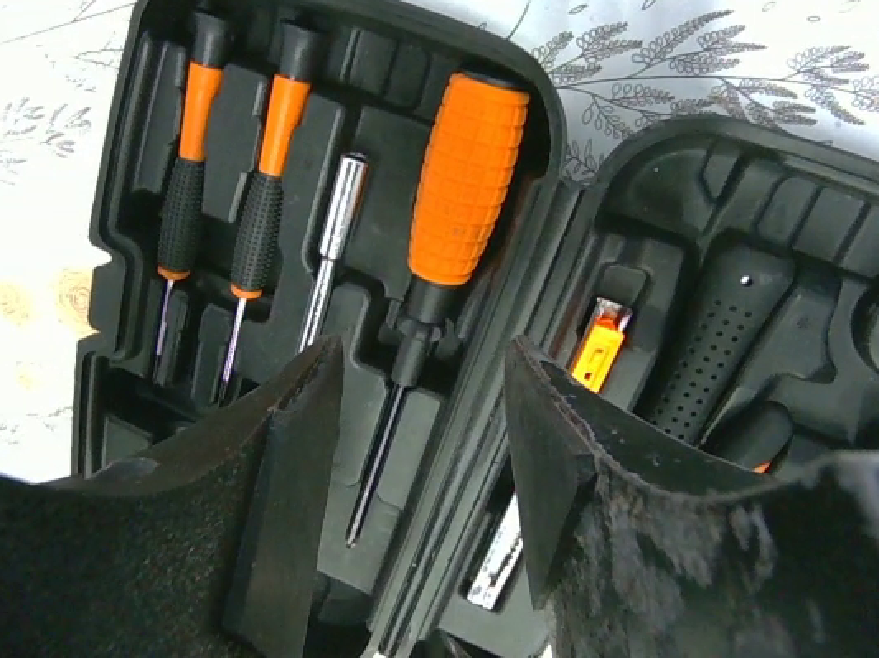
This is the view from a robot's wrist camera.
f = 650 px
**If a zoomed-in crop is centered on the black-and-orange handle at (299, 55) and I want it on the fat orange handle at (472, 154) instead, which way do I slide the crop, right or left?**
Right.

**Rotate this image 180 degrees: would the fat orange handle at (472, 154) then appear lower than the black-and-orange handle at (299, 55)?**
No.

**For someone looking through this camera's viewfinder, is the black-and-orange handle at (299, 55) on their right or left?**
Left.

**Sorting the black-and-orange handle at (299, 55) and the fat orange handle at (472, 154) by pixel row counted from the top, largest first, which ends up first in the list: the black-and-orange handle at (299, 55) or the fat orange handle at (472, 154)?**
The fat orange handle.

